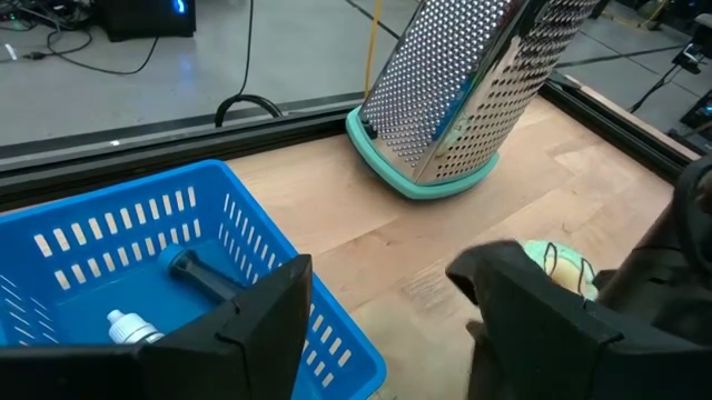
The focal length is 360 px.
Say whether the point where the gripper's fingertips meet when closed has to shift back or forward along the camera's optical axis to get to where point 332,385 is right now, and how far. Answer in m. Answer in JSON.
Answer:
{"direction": "forward", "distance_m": 0.074}

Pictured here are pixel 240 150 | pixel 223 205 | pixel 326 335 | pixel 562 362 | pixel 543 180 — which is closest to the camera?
pixel 562 362

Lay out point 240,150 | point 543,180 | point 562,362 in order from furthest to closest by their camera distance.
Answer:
point 543,180 > point 240,150 > point 562,362

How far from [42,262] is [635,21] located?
6.96 meters

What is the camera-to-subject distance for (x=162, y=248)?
0.22m

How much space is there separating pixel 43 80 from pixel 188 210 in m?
1.91

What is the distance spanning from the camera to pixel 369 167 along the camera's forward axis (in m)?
0.34

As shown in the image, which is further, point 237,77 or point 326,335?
point 237,77

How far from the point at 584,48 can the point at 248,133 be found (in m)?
4.72

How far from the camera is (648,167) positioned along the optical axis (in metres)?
0.50

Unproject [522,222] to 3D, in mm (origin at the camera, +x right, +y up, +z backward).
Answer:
(157, -18, -345)

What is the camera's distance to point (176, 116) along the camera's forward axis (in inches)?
63.32

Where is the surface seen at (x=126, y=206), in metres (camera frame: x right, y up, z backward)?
(-0.122, -0.001, -0.188)

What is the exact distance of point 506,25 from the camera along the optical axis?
213 mm

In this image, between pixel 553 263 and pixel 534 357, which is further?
pixel 553 263

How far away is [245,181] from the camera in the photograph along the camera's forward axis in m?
0.29

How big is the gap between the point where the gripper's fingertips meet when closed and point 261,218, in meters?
0.11

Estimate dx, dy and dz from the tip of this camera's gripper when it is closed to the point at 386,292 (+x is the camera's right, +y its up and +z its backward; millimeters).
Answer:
(9, -43, -142)

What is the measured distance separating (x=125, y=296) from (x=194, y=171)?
79 millimetres

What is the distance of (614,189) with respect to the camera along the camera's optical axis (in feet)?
1.44

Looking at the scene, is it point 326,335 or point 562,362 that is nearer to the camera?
point 562,362

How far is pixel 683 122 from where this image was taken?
9.653 feet

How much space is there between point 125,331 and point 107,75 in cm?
196.3

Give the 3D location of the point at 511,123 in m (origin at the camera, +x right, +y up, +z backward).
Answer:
(0.131, 0.069, -0.310)

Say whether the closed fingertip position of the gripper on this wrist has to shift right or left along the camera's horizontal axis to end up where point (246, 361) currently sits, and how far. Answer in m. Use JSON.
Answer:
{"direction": "left", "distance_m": 0.029}

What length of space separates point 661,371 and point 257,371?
62mm

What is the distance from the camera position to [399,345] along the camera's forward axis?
0.747 ft
